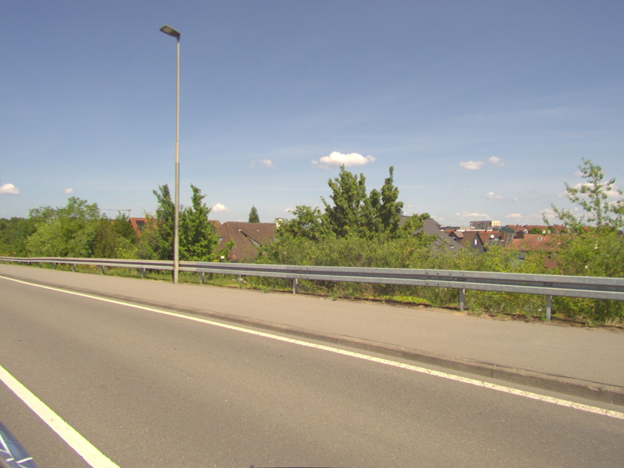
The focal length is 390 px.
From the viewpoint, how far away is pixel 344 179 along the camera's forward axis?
15.0m

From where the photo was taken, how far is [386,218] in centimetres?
1446

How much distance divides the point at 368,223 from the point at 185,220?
23.1 feet

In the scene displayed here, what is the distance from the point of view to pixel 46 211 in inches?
1361

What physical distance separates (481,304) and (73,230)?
25854 millimetres

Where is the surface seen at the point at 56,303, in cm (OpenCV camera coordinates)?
(-631, 166, 946)

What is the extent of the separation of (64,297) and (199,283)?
3655 mm

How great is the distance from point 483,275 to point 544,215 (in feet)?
18.5

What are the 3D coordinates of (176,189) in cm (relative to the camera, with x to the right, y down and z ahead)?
(-441, -142, 1257)

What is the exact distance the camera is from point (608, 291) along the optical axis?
5.56 meters

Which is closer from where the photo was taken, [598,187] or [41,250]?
[598,187]

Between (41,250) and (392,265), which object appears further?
(41,250)

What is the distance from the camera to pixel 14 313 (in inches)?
320

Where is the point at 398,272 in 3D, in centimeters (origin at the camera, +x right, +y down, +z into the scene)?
(168, 72, 760)

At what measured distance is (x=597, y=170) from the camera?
397 inches

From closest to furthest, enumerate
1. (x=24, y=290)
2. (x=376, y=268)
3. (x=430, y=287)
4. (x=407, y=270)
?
(x=407, y=270)
(x=430, y=287)
(x=376, y=268)
(x=24, y=290)

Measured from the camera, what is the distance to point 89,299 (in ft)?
33.5

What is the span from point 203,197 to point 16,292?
277 inches

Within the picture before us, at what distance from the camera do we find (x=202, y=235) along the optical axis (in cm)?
1650

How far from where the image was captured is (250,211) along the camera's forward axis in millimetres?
60379

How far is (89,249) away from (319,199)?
14.9 metres

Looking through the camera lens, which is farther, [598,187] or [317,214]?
[317,214]

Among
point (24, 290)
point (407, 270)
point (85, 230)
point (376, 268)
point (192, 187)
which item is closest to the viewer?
point (407, 270)
